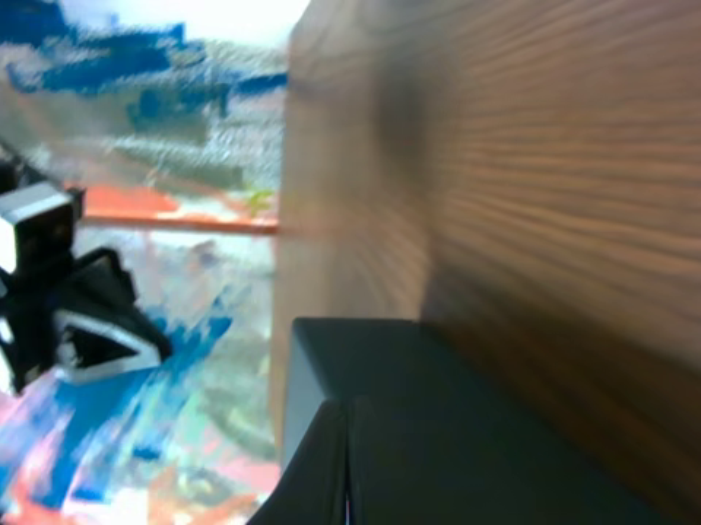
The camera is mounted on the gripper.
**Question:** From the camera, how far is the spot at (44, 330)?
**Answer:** 0.292 meters

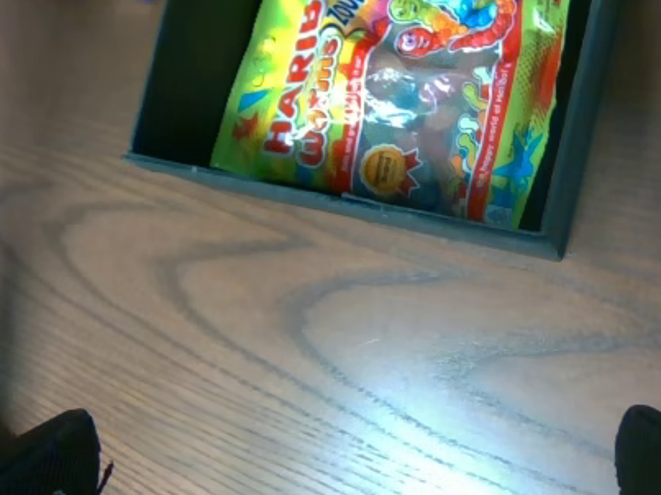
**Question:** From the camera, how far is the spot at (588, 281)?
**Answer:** 0.238 meters

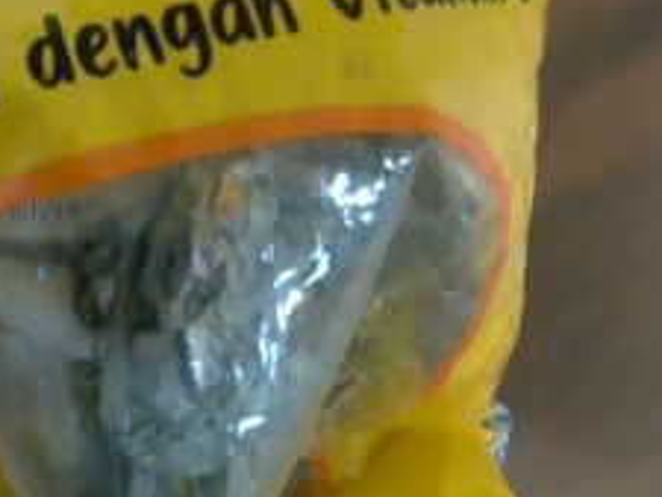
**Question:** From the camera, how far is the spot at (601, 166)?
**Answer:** 0.126 meters

